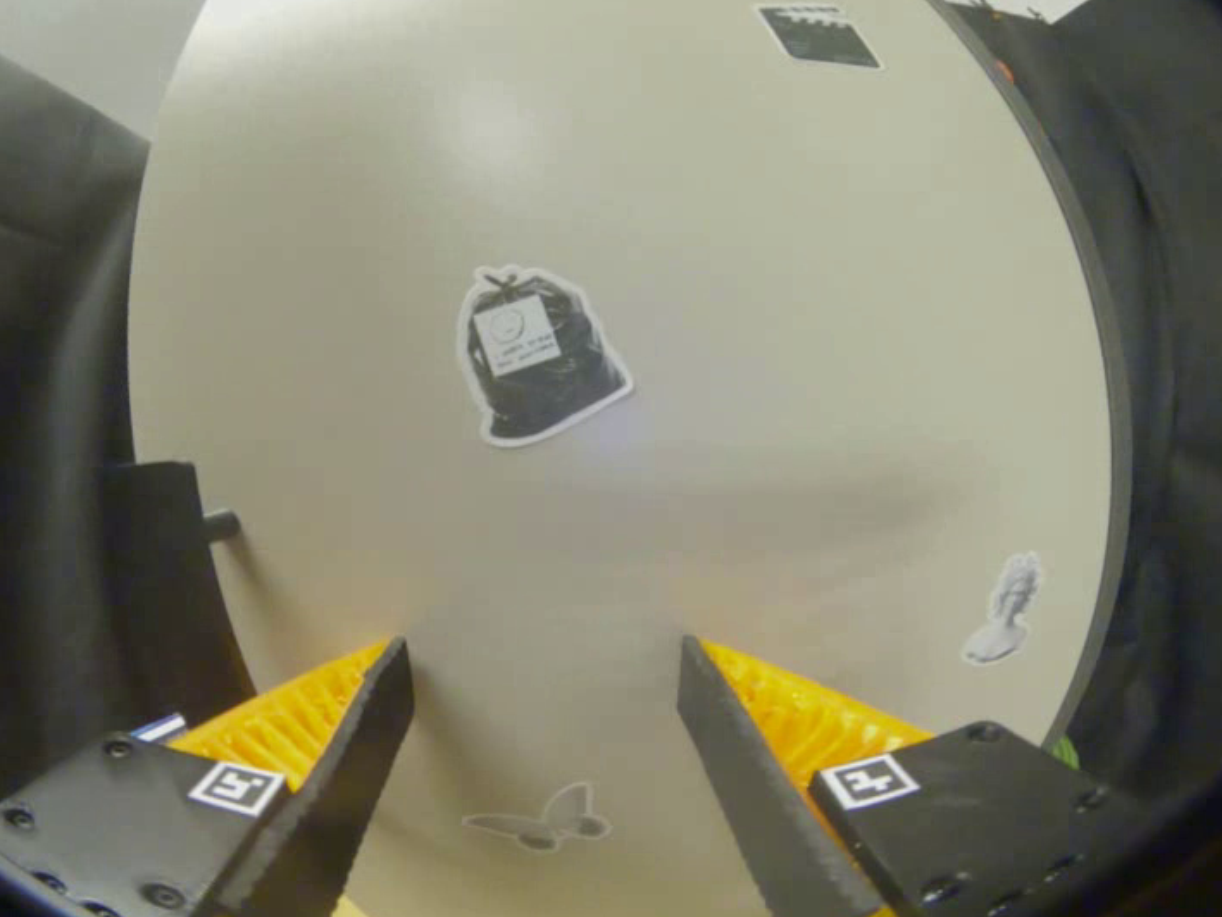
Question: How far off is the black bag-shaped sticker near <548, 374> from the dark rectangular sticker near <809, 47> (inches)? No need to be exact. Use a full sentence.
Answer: Measured in 3D, the distance from the dark rectangular sticker near <809, 47> to the black bag-shaped sticker near <548, 374> is 7in.

